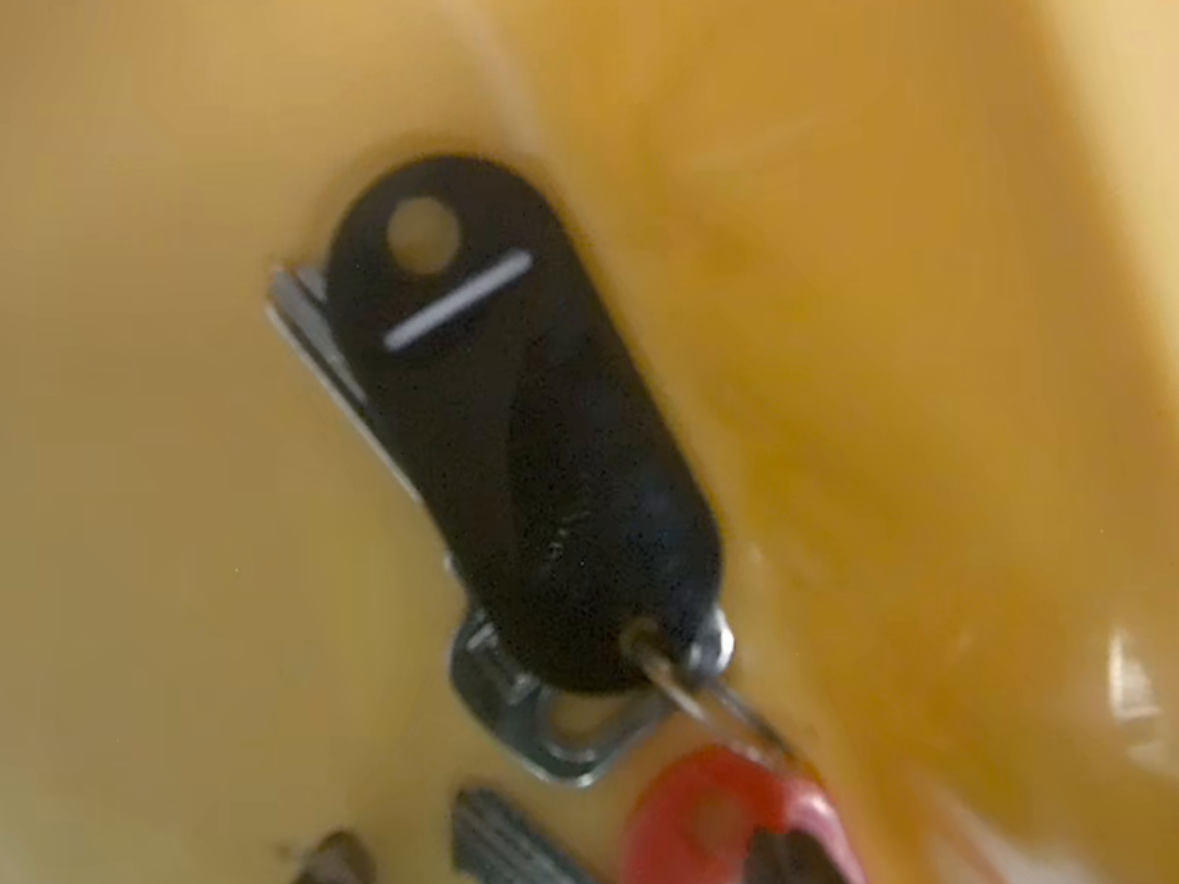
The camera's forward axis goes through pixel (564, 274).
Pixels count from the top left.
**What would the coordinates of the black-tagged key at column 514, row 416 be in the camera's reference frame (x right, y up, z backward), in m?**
-0.004, -0.010, -0.090

